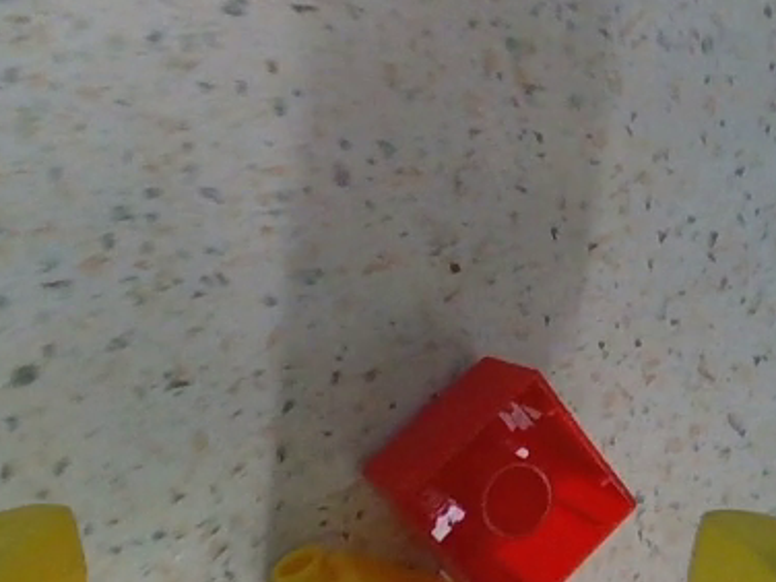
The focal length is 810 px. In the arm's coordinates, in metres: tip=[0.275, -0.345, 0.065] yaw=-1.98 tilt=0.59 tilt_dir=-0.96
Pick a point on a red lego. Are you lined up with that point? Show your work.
Red lego: at (494, 473)
Spot straight below the gripper: (289, 452)
Gap right in the image ≈ 0.028 m
Gap up in the image ≈ 0.000 m
Image right, in the arm's axes = (cos(yaw), sin(yaw)) = (cos(-1.98), sin(-1.98)) = (-0.398, -0.917)
Image up, in the arm's axes = (-sin(yaw), cos(yaw)) = (0.917, -0.398)
Move = gap right × image right + gap up × image up = 0.028 × (-0.398, -0.917) + 0.000 × (0.917, -0.398) = (-0.011, -0.026) m
Target = tip + move = (0.275, -0.345) + (-0.011, -0.026) = (0.264, -0.371) m
Distance to move = √((-0.011)² + (-0.026)²) = 0.028 m
Lined up (within 0.02 m)? 0.028 ≥ 0.02, so no
